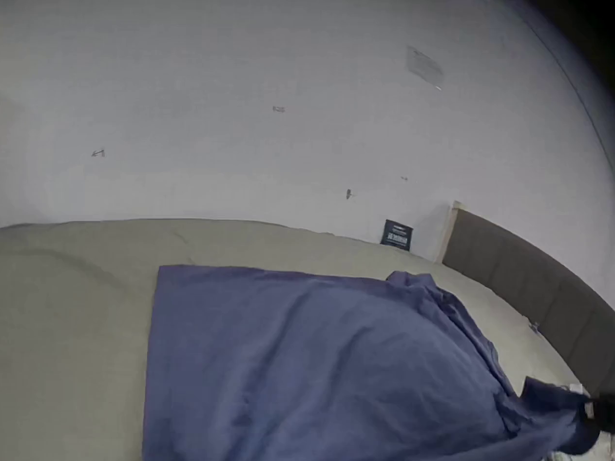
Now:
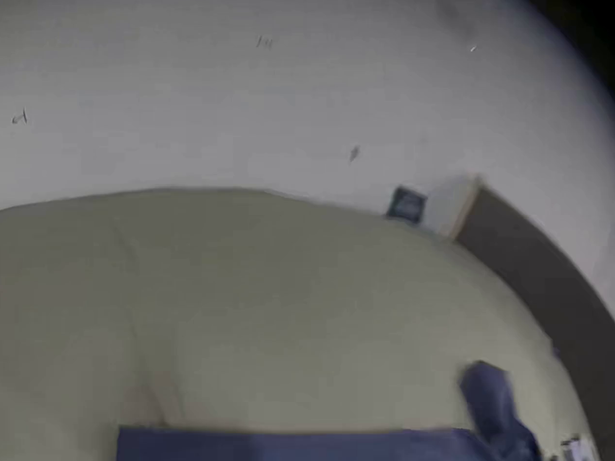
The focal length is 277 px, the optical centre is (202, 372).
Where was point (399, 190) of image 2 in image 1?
[389, 222]
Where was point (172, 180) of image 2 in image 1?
[209, 213]
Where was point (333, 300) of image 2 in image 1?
[323, 266]
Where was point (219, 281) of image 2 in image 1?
[247, 253]
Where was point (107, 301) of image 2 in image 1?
[178, 253]
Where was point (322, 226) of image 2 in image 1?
[320, 241]
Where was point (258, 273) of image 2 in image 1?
[273, 253]
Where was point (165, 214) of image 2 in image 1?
[208, 228]
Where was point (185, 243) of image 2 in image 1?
[224, 239]
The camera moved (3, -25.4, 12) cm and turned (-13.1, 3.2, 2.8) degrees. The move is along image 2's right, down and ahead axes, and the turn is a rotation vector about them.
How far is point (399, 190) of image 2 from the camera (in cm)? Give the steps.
In image 1: (389, 222)
Lens distortion: too large to triangulate
Depth by eye ≈ 67.6 cm
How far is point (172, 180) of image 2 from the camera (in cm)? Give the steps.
In image 1: (209, 213)
Lens distortion: too large to triangulate
Depth by eye ≈ 65.1 cm
